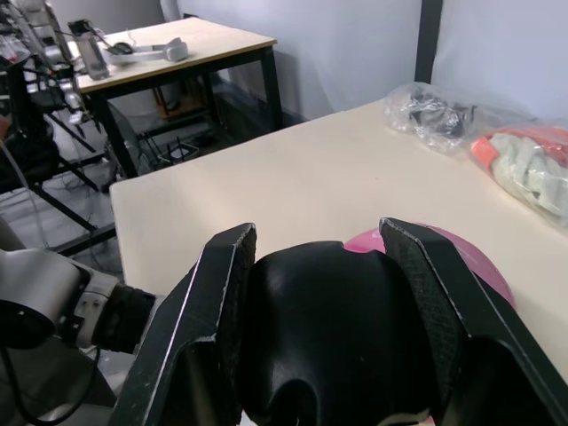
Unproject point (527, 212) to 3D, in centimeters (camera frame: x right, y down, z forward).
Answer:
(38.4, 0.4, 54.4)

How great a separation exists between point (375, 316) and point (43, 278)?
324 mm

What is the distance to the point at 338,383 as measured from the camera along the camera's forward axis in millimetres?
60

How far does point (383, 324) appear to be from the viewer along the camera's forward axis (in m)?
0.07

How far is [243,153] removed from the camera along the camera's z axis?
822mm

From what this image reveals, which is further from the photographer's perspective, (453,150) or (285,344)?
(453,150)

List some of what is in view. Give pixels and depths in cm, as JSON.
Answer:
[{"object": "black T-handle", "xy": [333, 329], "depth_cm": 6.7}]

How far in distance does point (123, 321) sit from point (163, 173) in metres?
0.54

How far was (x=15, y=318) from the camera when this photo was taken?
0.28m

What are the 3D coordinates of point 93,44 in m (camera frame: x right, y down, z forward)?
(-0.754, -0.648, 1.338)

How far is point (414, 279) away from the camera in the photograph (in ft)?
0.25

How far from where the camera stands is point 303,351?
6.5cm

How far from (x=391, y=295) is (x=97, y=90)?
1536 millimetres

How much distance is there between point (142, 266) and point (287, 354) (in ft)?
1.81

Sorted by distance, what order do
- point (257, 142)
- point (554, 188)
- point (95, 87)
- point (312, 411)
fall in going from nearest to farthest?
point (312, 411), point (554, 188), point (257, 142), point (95, 87)

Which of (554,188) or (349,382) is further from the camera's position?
(554,188)

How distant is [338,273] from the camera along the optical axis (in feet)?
0.26

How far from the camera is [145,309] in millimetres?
325
